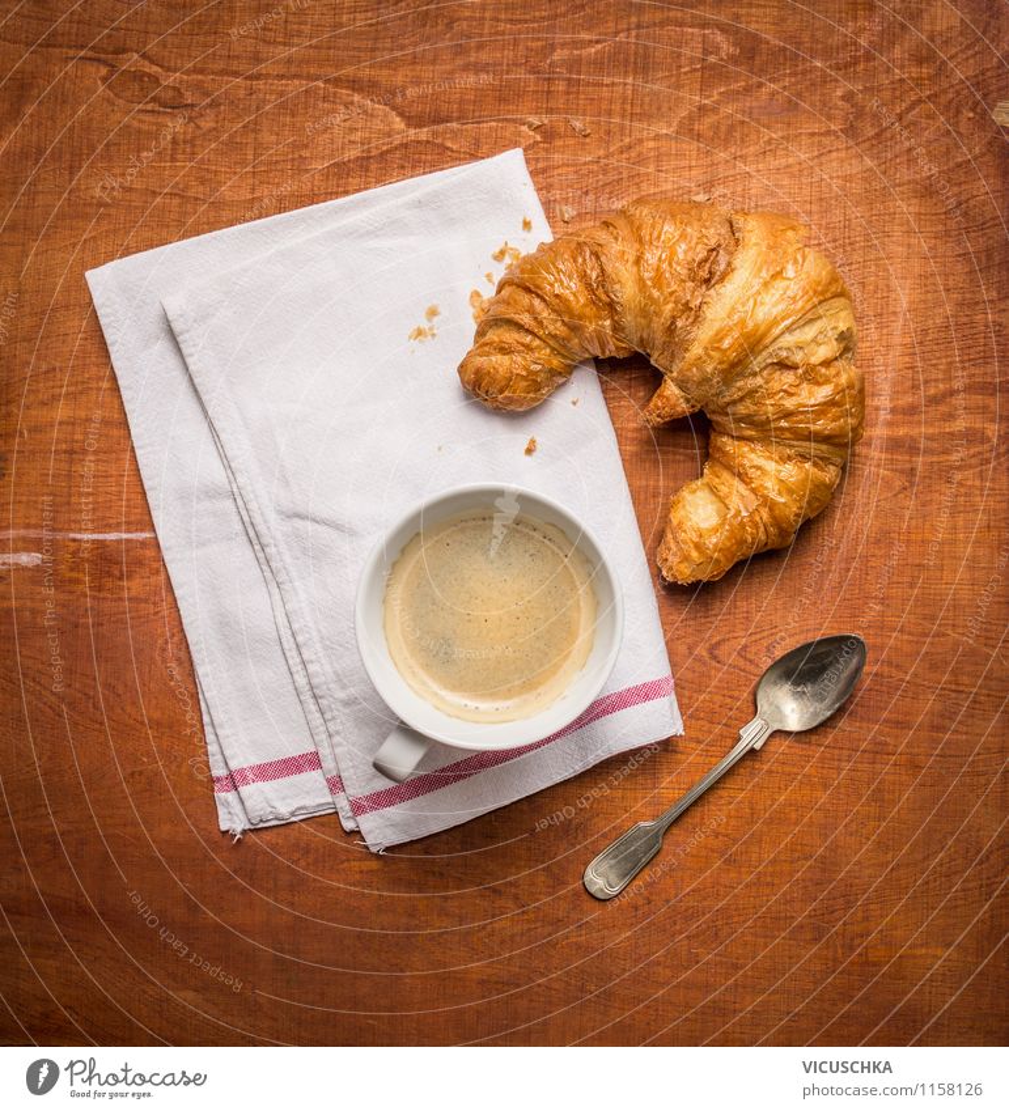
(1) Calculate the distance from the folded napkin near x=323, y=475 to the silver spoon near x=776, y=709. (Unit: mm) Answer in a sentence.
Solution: The silver spoon near x=776, y=709 lies at a distance from the folded napkin near x=323, y=475 of about 189 millimetres.
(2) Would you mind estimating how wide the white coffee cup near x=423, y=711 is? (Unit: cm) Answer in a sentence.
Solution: A grasp on the white coffee cup near x=423, y=711 requires a jaw opening of about 9.1 centimetres.
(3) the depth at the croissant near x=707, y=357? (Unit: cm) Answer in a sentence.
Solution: From where the picture was taken, the croissant near x=707, y=357 is about 49.4 centimetres away.
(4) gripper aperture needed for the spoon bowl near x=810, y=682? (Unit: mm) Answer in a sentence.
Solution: The real-world width of the spoon bowl near x=810, y=682 is close to 28 millimetres.
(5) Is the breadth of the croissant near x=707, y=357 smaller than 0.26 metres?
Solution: yep
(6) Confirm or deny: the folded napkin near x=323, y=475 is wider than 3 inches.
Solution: yep
